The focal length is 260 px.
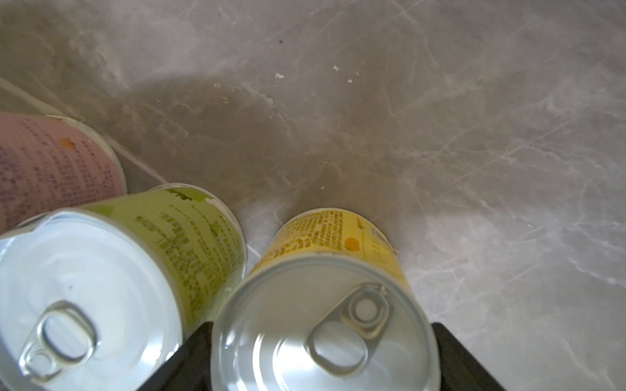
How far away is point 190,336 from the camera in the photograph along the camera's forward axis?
0.088m

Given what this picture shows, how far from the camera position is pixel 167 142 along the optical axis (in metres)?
0.145

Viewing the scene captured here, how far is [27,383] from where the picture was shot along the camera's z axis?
0.325 ft

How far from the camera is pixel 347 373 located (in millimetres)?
89

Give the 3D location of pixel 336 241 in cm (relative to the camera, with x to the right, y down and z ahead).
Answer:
(0.9, 1.7, 10.1)

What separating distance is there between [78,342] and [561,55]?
0.235 metres

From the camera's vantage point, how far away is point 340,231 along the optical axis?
11.3cm

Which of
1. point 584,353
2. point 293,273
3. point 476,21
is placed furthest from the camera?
point 584,353

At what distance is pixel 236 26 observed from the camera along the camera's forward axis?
0.433 feet

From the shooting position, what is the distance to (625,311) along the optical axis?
140 millimetres

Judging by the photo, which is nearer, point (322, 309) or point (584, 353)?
point (322, 309)

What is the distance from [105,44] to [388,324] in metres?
0.185

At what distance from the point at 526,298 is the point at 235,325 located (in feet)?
0.507

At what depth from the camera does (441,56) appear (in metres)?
0.127

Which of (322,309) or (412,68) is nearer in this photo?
(322,309)

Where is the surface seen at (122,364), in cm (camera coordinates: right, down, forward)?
(-6.9, 5.7, 9.7)

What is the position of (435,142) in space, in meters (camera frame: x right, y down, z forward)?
(0.064, -0.026, 0.134)

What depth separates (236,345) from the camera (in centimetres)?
9.1

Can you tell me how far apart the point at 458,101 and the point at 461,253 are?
0.248 ft

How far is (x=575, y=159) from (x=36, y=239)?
0.232 meters

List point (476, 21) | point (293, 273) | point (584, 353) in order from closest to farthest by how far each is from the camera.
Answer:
point (293, 273)
point (476, 21)
point (584, 353)

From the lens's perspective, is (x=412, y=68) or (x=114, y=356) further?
(x=412, y=68)
